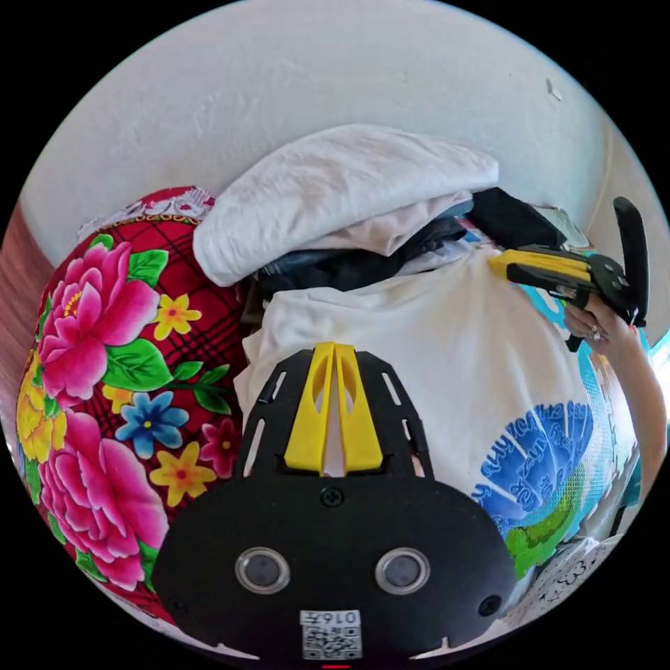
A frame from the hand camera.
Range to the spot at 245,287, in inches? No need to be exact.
~15 inches

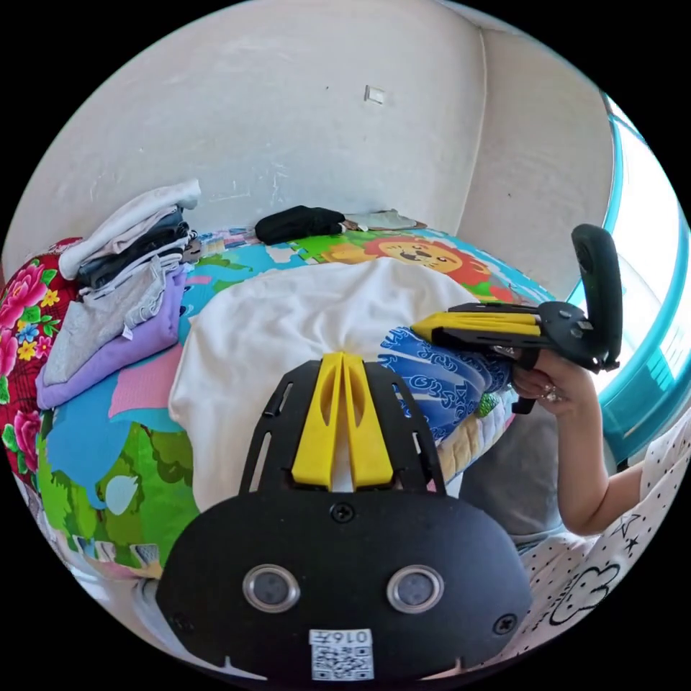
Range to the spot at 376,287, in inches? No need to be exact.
~13 inches

